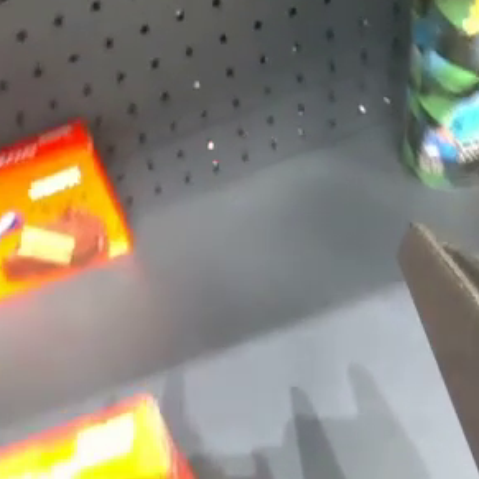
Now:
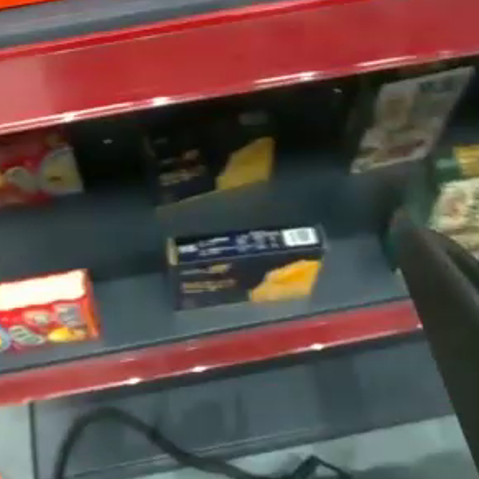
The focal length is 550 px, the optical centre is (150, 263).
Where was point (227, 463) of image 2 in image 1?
out of view
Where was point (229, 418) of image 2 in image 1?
out of view
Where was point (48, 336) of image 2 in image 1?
out of view
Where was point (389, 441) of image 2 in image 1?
out of view
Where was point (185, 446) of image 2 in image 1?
out of view
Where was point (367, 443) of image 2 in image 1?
out of view
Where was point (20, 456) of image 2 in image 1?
out of view
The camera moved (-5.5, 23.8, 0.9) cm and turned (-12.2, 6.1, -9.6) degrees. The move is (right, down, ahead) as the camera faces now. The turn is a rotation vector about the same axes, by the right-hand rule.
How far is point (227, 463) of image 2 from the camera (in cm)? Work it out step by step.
Match in image 1: out of view, so can't triangulate
Estimated depth ≈ 97.7 cm
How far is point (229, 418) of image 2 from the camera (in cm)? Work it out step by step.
Match in image 1: out of view, so can't triangulate
Estimated depth ≈ 97.0 cm
